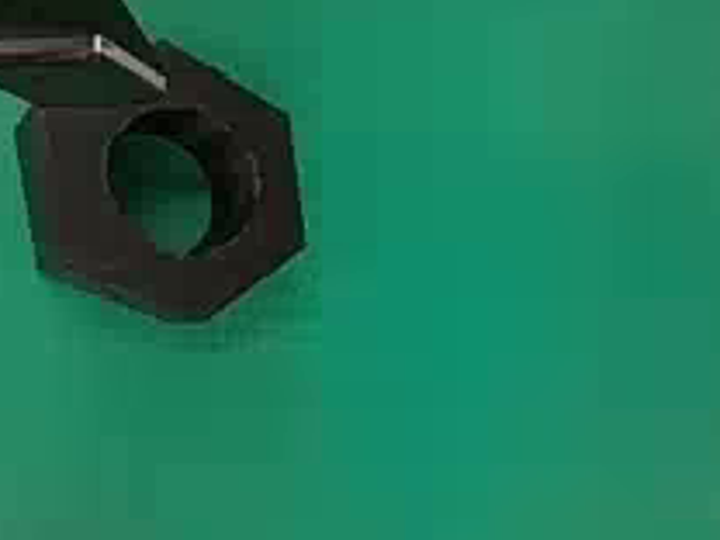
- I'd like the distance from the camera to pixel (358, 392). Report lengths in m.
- Approximately 0.364m
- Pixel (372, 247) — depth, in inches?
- Approximately 14.6in
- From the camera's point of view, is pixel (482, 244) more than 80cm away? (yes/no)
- No
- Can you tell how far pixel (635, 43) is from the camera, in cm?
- Approximately 46.4cm
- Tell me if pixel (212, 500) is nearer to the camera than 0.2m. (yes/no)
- No
